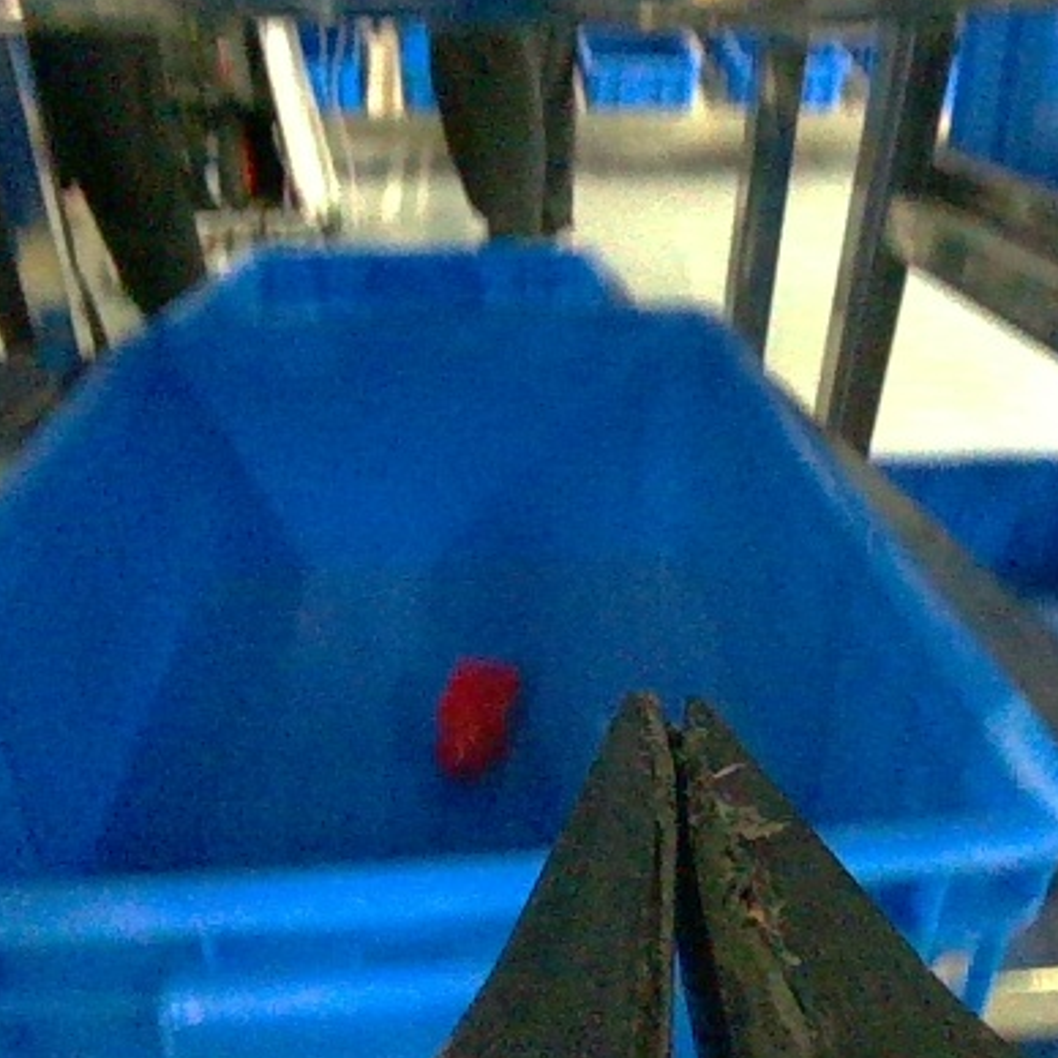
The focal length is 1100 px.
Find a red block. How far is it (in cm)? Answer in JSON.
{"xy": [478, 715], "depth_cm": 51.8}
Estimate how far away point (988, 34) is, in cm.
91.7
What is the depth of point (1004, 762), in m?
0.28
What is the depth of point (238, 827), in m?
0.49
